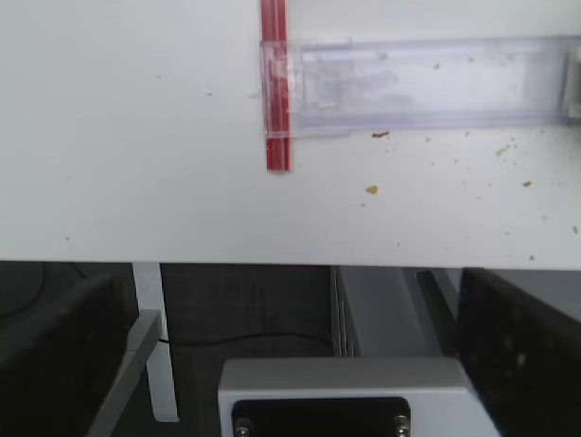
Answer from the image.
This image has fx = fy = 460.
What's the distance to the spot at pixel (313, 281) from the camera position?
Somewhere near 105.4 cm.
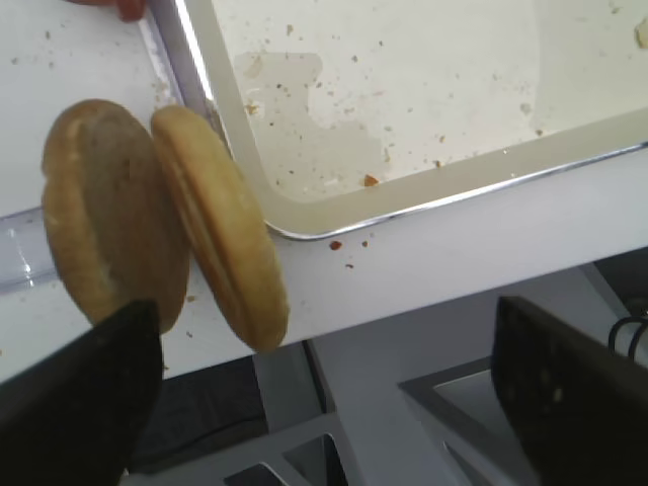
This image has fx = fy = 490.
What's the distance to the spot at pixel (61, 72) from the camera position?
Somewhere near 21.2 cm.
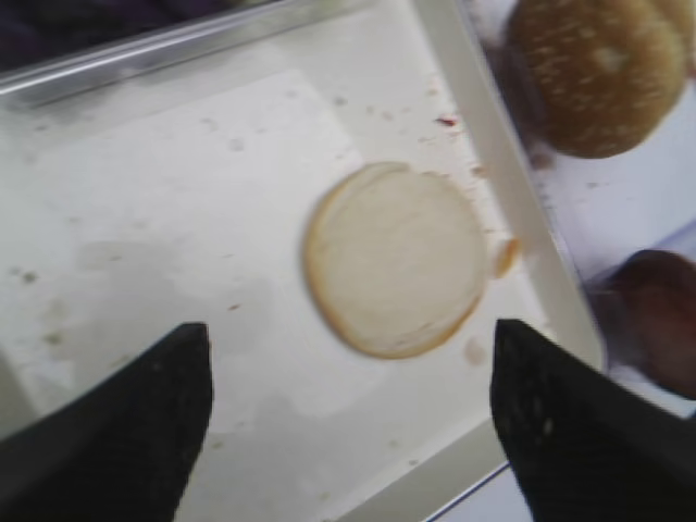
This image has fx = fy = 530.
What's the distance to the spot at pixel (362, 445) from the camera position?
Somewhere near 24.8 cm.
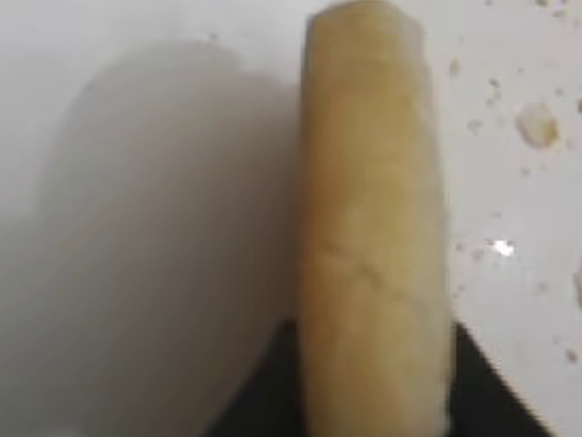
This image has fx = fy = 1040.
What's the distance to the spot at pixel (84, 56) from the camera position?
Somewhere near 16.1 cm.
